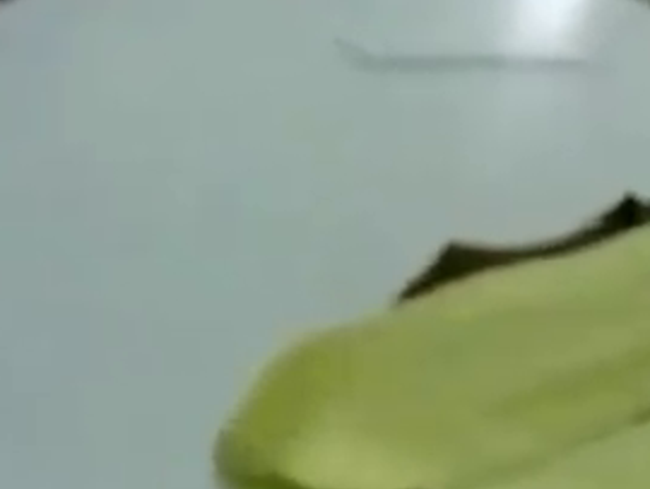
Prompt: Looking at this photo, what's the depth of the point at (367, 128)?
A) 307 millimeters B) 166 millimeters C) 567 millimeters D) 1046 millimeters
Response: A

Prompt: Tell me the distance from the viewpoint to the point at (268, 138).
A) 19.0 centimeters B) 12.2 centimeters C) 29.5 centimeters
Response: C

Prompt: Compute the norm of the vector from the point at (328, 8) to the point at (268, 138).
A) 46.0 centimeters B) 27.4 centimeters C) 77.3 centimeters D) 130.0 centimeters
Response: B

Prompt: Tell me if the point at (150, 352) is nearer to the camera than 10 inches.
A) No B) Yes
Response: B

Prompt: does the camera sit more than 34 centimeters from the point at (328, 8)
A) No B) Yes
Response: B

